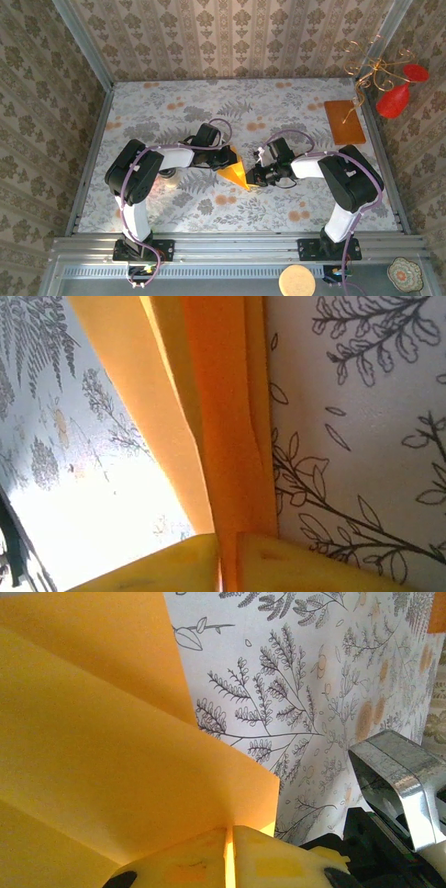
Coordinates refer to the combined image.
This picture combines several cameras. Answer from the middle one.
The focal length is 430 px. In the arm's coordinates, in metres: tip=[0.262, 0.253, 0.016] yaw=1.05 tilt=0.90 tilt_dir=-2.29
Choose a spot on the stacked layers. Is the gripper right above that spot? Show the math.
Stacked layers: pixel (203, 369)
Going straight down, the gripper lands at: (250, 540)
Gap right in the image ≈ 0.001 m
Gap up in the image ≈ 0.042 m
Image right, in the arm's axes = (cos(yaw), sin(yaw)) = (cos(1.05), sin(1.05)) = (0.498, 0.867)
Image up, in the arm's axes = (-sin(yaw), cos(yaw)) = (-0.867, 0.498)
Move = gap right · image right + gap up · image up = 0.001 · (0.498, 0.867) + 0.042 · (-0.867, 0.498) = (-0.036, 0.022) m
Target = tip + move = (0.262, 0.253) + (-0.036, 0.022) = (0.226, 0.275) m
Distance to move = √((-0.036)² + 0.022²) = 0.042 m
Lined up (within 0.02 m)? 0.042 ≥ 0.02, so no
